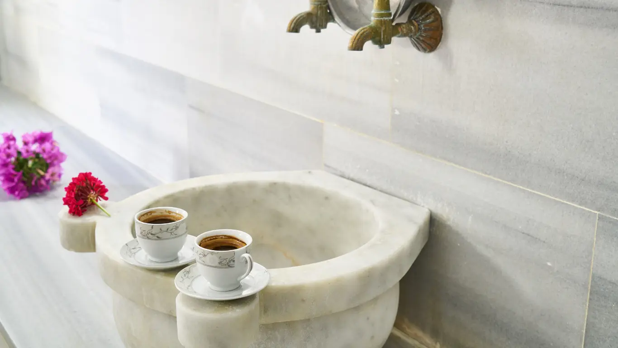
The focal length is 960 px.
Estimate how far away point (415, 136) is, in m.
1.361
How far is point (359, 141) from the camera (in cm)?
146.2
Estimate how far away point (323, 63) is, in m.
1.492
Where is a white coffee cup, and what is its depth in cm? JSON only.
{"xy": [224, 261], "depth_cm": 110.0}
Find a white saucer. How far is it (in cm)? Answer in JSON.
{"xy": [206, 293], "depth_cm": 112.1}
